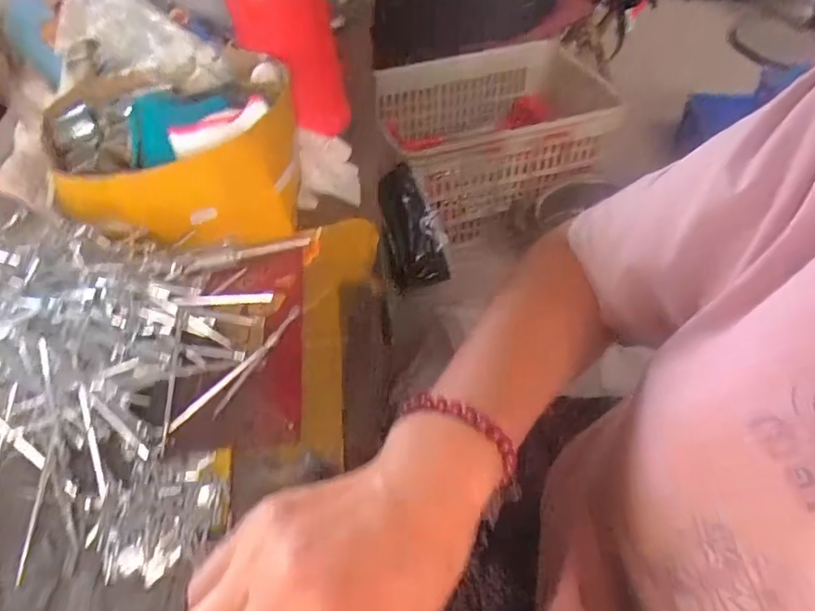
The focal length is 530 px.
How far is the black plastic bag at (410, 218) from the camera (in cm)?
99.9
